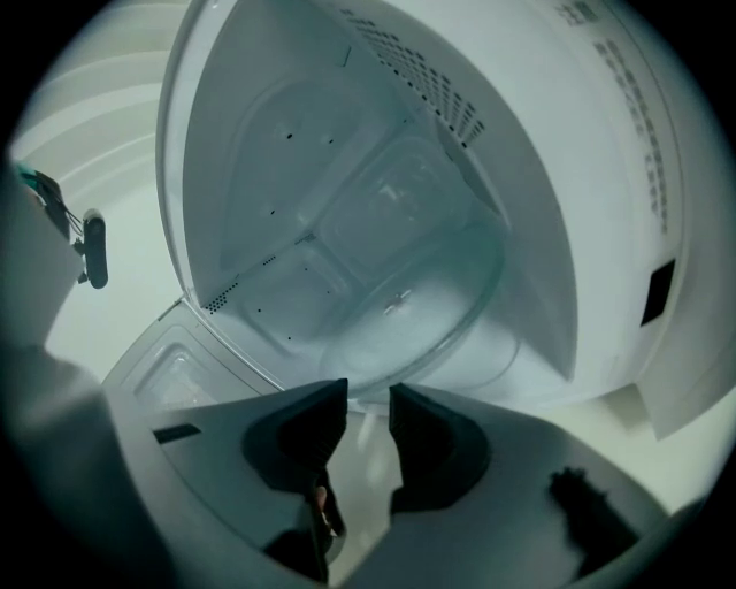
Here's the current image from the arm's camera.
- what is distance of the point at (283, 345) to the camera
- It's 24.3 cm away.
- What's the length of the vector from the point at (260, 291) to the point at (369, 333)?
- Just about 17.8 cm.
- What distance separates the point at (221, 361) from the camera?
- Estimated at 17.2 cm.
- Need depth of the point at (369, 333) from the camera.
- Looks like 23.7 cm.
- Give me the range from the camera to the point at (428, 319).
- Maybe 17.4 cm.
